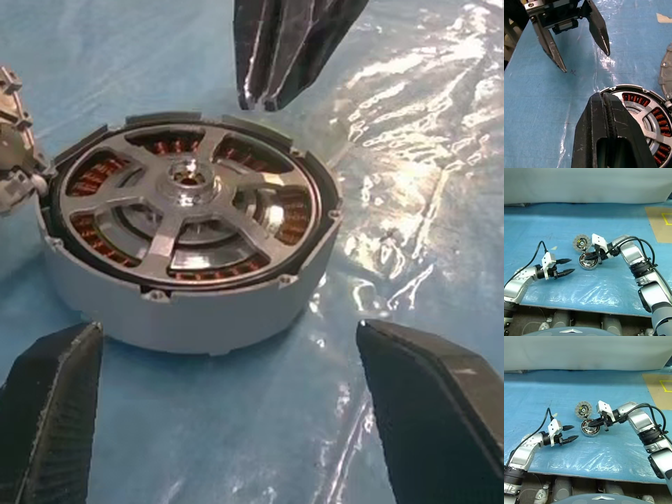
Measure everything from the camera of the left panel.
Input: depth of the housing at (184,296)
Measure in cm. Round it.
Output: ~14 centimetres
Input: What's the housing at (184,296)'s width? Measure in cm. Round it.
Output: ~9 centimetres
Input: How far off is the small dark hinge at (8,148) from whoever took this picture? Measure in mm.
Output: ~161 millimetres
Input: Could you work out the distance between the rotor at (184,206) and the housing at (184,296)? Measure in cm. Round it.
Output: ~4 centimetres
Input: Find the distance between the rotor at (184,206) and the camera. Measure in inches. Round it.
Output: ~6 inches
